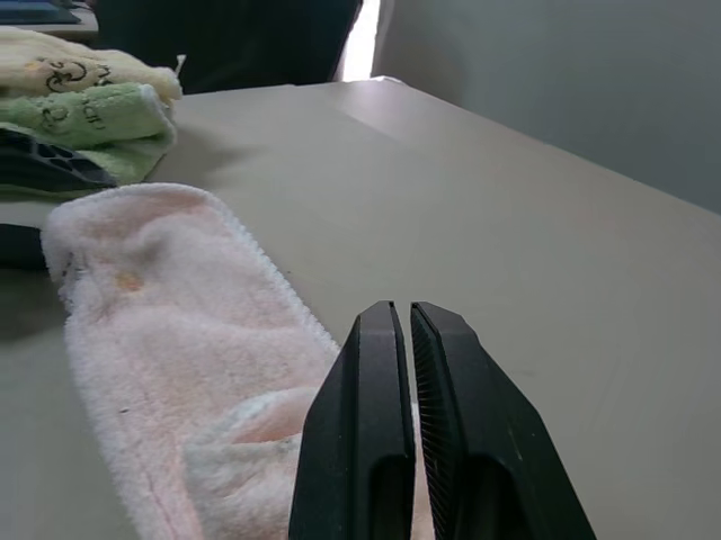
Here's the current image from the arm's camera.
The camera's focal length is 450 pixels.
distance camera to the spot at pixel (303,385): 8 inches
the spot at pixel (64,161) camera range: 10 inches
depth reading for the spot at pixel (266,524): 5 inches
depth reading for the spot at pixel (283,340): 9 inches
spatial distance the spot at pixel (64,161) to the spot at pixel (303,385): 8 inches
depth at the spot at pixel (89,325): 8 inches
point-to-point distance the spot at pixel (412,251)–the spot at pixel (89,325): 8 inches
